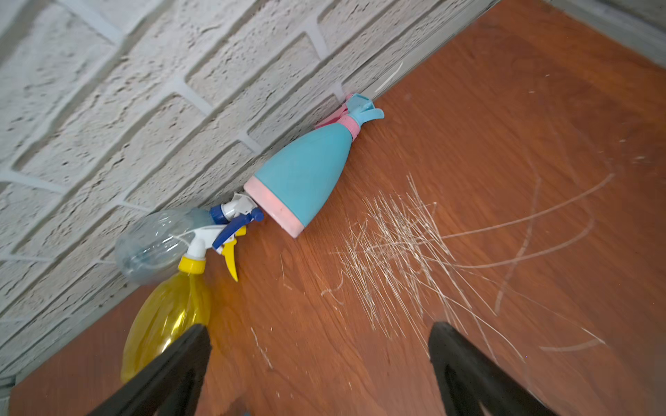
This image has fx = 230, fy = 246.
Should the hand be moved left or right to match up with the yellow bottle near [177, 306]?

left

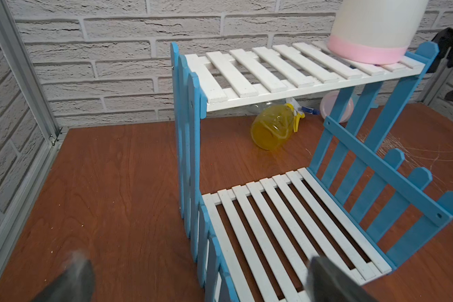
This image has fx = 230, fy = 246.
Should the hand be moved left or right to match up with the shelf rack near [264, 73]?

right

